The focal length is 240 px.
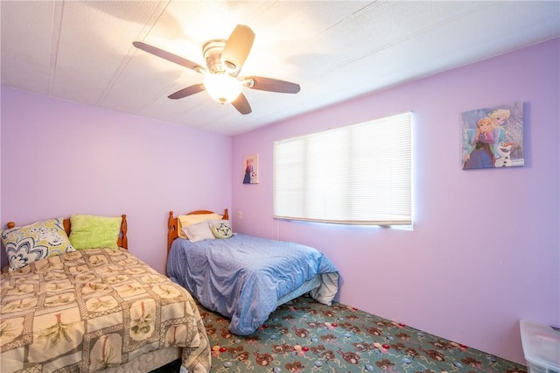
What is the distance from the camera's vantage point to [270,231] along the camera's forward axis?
3.53 metres

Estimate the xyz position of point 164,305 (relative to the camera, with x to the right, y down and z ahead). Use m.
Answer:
(-0.75, 0.77, 1.54)

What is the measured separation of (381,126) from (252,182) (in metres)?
2.09

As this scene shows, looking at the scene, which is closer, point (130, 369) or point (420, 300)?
point (130, 369)

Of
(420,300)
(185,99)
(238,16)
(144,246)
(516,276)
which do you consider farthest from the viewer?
(144,246)

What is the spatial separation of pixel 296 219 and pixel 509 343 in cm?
219

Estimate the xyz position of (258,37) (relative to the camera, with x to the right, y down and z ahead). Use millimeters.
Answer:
(-143, -992, 1581)

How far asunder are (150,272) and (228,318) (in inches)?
35.2

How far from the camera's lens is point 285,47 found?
1700mm

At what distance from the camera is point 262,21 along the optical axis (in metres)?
1.45

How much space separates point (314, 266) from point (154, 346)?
162cm

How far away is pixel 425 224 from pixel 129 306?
2.38 m

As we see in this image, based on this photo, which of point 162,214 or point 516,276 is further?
point 162,214

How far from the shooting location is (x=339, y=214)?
276cm

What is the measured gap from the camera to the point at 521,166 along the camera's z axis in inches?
67.8

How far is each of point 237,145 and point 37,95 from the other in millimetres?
2442

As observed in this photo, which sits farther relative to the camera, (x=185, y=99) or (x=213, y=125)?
(x=213, y=125)

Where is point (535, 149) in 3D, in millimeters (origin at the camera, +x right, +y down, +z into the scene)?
(1804, -262, 1676)

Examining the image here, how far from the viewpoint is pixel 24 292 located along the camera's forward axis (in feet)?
5.14

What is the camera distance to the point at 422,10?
1373 millimetres

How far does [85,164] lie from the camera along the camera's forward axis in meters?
2.75

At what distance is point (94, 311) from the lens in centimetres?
136

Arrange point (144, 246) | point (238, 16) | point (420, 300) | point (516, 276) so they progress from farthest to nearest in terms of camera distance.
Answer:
point (144, 246)
point (420, 300)
point (516, 276)
point (238, 16)
